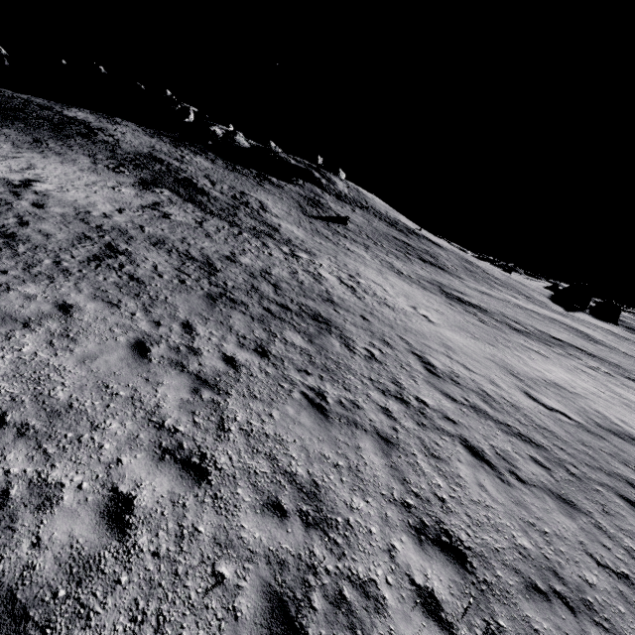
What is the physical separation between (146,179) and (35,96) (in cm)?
3208

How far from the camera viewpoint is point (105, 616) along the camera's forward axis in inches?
118

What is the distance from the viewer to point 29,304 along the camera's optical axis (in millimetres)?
7246

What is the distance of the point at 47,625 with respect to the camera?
2830mm

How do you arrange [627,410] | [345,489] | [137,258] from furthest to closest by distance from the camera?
[627,410]
[137,258]
[345,489]

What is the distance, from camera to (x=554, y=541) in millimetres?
5781

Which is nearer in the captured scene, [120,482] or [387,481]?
[120,482]

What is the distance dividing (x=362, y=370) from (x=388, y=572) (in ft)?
18.8

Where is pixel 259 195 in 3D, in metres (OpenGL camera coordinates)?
(-6.82, 14.28, -37.31)

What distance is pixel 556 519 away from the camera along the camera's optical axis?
6348 mm

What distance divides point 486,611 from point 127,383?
662 cm

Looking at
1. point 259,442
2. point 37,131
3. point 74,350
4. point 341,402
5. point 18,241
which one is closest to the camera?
point 259,442

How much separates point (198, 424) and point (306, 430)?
2043 mm

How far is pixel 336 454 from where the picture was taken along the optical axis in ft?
19.6

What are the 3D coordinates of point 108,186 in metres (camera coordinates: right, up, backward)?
(-14.01, 8.82, -21.30)

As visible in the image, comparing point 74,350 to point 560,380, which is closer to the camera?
point 74,350

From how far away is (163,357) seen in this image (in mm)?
7016

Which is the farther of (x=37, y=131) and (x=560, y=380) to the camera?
(x=37, y=131)

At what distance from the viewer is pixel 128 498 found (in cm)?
404

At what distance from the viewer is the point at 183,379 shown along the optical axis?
258 inches

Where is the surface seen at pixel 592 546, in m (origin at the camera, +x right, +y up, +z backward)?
(5.20, -4.32, -5.99)

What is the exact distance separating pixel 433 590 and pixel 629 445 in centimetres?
1160

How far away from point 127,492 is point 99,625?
4.51 feet
